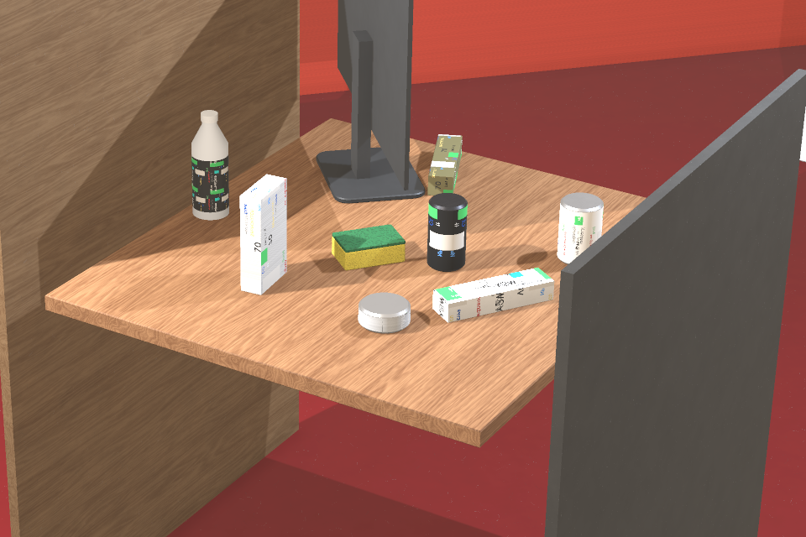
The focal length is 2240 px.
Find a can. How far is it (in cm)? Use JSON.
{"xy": [447, 232], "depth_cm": 378.3}
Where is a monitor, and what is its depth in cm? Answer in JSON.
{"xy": [374, 103], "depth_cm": 404.6}
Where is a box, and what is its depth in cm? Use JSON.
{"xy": [493, 294], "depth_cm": 367.6}
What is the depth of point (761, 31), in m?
6.84
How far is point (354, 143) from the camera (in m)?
4.12
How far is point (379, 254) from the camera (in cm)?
382.6
